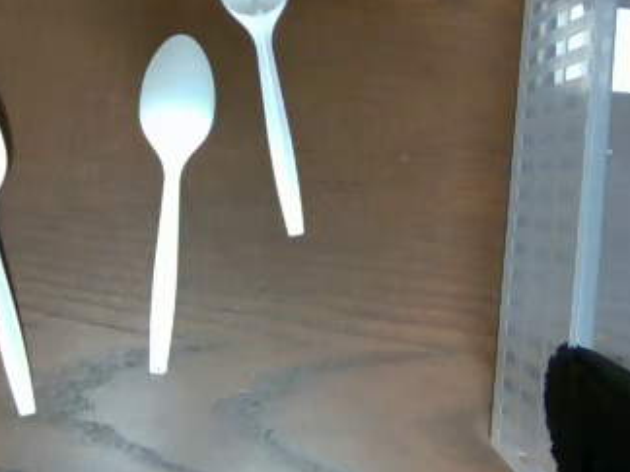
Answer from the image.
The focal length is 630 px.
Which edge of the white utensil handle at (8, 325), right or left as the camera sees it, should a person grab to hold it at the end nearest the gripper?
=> right
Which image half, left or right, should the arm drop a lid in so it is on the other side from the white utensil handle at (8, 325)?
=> right
